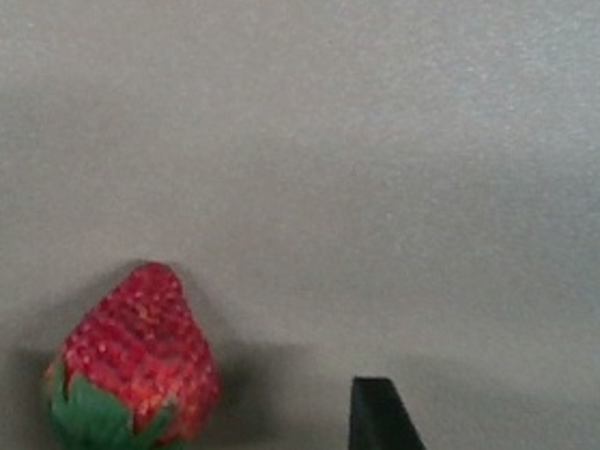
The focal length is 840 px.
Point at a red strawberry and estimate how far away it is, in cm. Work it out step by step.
Position in the image: (132, 384)
Edges: (80, 321), (194, 436)
Size in pixels = √((194 − 80)² + (436 − 321)²) = 162 px
True size ≈ 2.9 cm
Distance = focal length × true size ÷ size in pixels = 840 × 2.9 ÷ 162 = 15.0 cm
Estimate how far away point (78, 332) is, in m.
0.152
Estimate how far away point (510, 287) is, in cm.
16.8
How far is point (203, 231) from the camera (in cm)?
16.9
